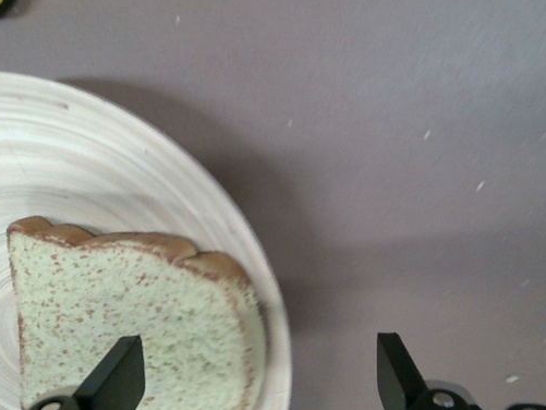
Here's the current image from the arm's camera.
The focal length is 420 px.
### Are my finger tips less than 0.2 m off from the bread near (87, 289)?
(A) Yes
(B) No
A

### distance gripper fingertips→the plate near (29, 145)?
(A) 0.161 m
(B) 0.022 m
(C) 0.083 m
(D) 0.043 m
A

